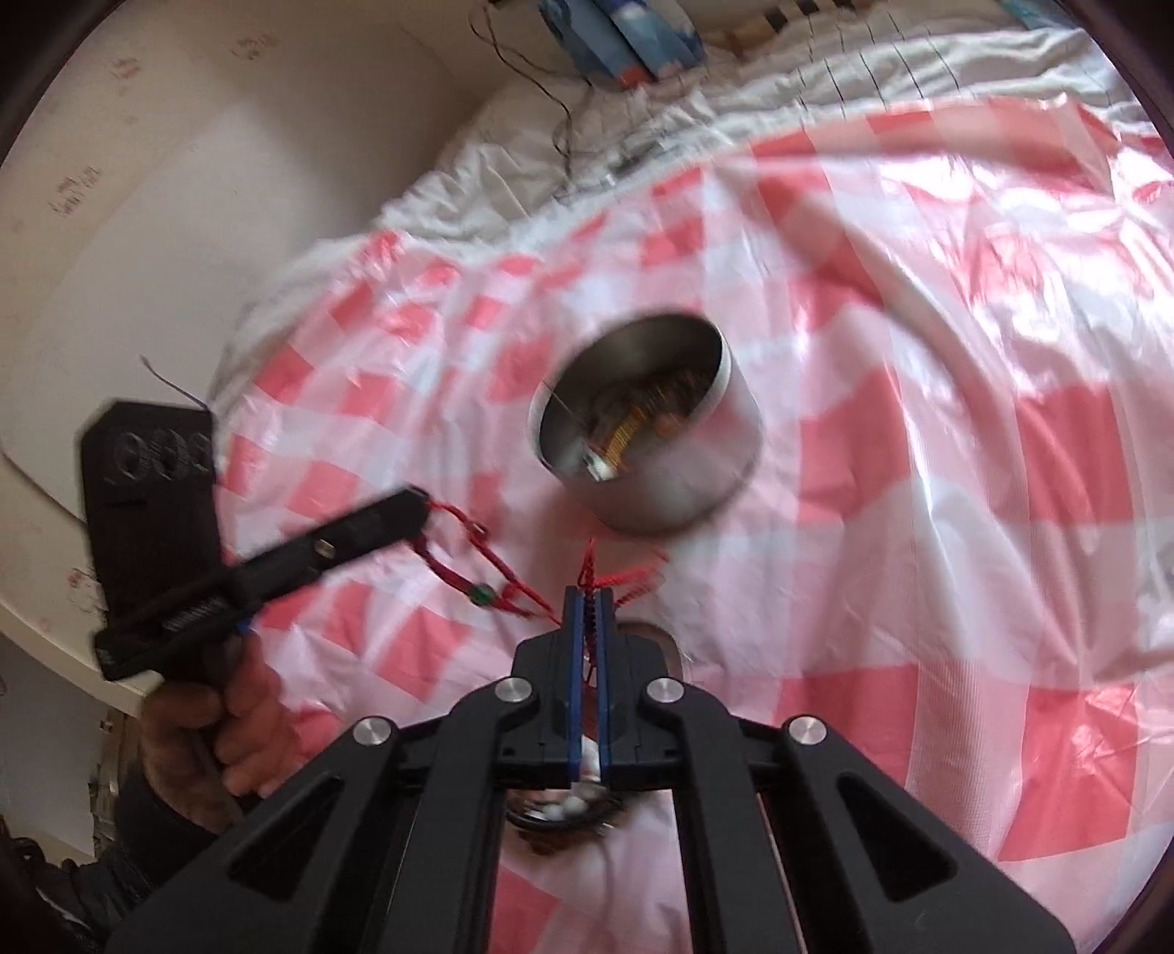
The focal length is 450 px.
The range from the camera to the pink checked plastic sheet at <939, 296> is 14 centimetres.
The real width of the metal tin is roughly 8 centimetres.
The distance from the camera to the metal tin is 17 centimetres.
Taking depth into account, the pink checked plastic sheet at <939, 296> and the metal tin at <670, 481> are 15 centimetres apart.
